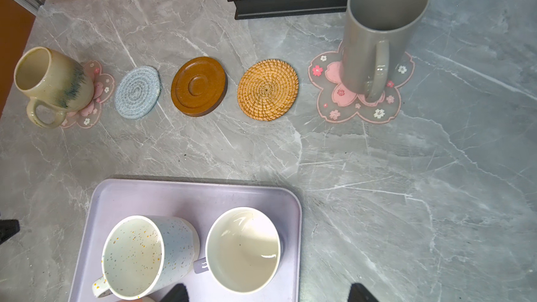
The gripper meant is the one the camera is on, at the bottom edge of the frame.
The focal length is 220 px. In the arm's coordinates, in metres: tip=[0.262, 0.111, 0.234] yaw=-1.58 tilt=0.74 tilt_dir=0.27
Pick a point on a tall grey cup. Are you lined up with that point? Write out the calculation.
Tall grey cup: pixel (379, 36)
Spot straight below the gripper: (303, 247)
Gap right in the image ≈ 0.096 m
Gap up in the image ≈ 0.208 m
Image right, in the arm's axes = (cos(yaw), sin(yaw)) = (cos(-1.58), sin(-1.58)) = (-0.009, -1.000)
Image up, in the arm's axes = (-sin(yaw), cos(yaw)) = (1.000, -0.009)
Move = gap right * image right + gap up * image up = 0.096 * (-0.009, -1.000) + 0.208 * (1.000, -0.009) = (0.207, -0.098) m
New position = tip + move = (0.262, 0.111) + (0.207, -0.098) = (0.469, 0.013) m
Length of the move = sqrt(0.207^2 + (-0.098)^2) = 0.229 m
Lined up (within 0.02 m)? 0.229 >= 0.02, so no
